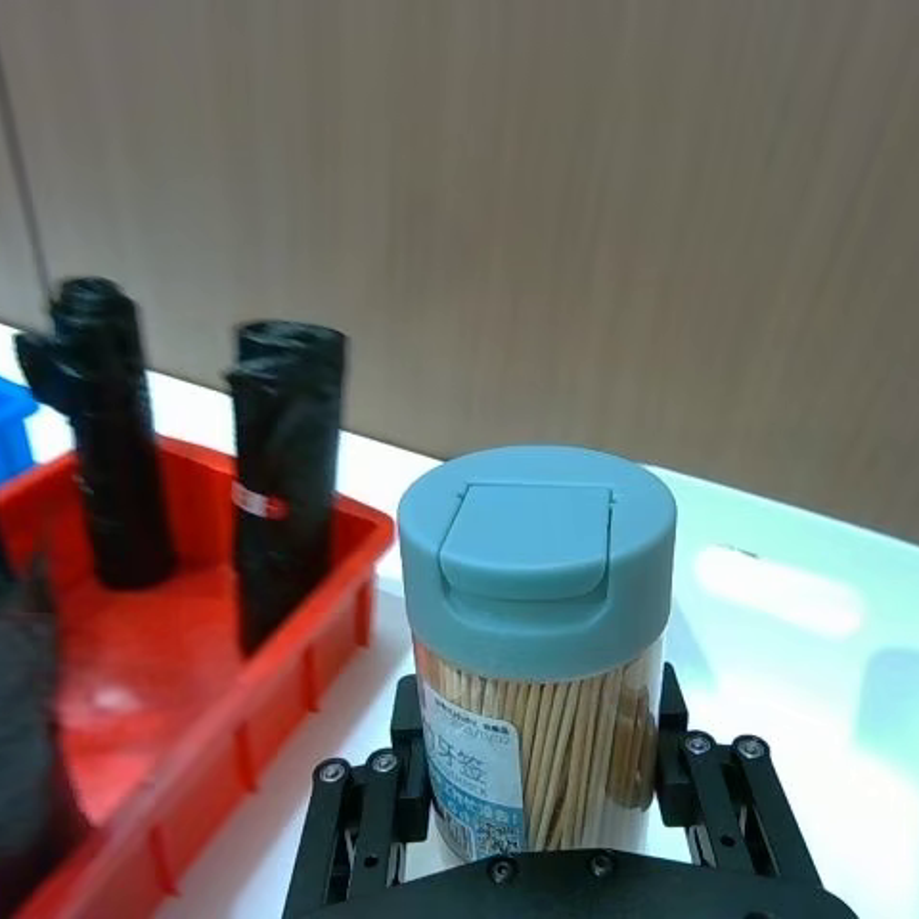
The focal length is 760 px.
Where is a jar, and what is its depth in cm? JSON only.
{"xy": [533, 546], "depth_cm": 10.6}
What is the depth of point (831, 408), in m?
0.435
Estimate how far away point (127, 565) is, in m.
0.389
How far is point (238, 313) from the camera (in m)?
0.551
